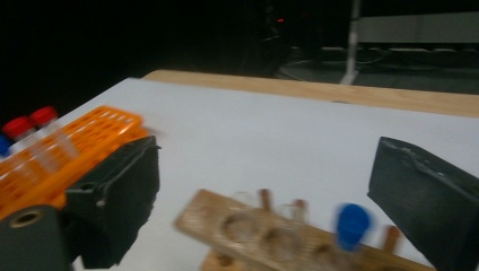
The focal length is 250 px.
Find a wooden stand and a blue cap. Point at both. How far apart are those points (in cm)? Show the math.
Wooden stand: pixel (207, 217), depth ≈ 17.1 cm
Blue cap: pixel (353, 218), depth ≈ 11.3 cm
Difference in the image plane ≈ 7.7 cm
Depth difference = 17.1 − 11.3 = 5.8 cm
Distance = √(difference in the image plane² + depth difference²) = √(7.7² + 5.8²) = 9.6 cm
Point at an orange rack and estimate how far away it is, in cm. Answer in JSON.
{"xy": [106, 128], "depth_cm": 38.4}
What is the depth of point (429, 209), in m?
0.067
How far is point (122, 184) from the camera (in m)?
0.068
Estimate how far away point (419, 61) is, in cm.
167.5
